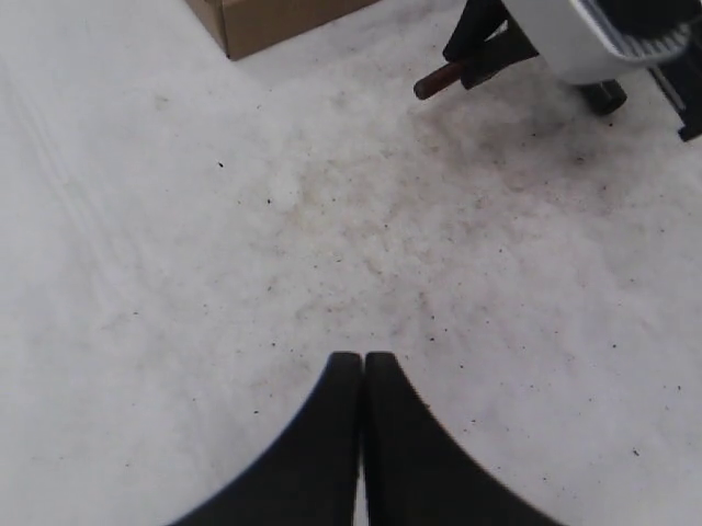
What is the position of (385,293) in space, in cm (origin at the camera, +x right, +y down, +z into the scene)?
(1.6, 2.5, 25.5)

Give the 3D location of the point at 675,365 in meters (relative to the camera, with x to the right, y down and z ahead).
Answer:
(0.146, 0.057, 0.248)

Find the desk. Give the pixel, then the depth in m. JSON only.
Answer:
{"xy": [221, 274], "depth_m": 0.254}

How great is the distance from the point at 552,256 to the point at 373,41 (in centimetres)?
16.6

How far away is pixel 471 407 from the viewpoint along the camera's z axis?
0.234 meters

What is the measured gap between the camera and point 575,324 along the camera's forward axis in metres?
0.254

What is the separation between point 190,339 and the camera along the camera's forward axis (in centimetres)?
24.0

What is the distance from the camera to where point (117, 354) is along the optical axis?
0.771 feet

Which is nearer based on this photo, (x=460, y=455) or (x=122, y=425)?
(x=460, y=455)

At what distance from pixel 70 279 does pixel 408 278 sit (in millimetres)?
156

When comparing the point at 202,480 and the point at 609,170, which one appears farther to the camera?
the point at 609,170

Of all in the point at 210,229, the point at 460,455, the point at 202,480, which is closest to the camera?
the point at 460,455

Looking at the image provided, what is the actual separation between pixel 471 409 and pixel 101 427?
153mm

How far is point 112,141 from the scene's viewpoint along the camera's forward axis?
0.932ft

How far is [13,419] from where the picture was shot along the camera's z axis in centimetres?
22.1

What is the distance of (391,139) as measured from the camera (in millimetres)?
296

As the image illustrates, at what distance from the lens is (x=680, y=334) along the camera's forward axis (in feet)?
0.836

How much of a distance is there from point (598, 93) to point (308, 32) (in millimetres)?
171
